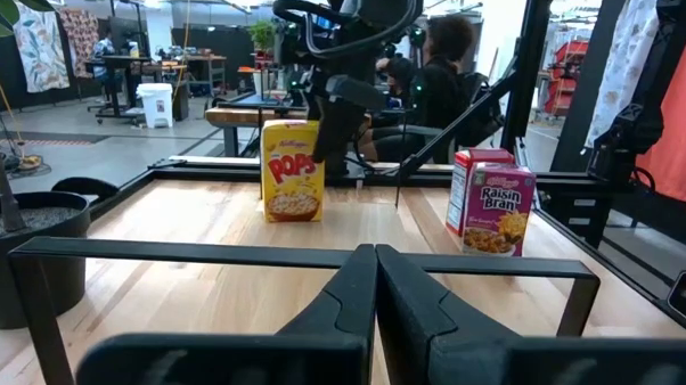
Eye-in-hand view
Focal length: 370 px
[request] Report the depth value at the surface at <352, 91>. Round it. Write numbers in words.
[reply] Fourteen inches.
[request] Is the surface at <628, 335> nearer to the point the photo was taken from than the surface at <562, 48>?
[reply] Yep.
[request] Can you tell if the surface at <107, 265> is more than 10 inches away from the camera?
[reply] Yep.
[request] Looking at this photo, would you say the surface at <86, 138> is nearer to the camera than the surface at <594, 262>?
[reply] Nope.
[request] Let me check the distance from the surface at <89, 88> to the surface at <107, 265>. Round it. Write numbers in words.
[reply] Two hundred sixty-three inches.
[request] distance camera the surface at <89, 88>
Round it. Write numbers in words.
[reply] Two hundred twenty-six inches.
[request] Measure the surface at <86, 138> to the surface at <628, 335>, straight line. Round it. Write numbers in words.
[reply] Two hundred thirty-two inches.
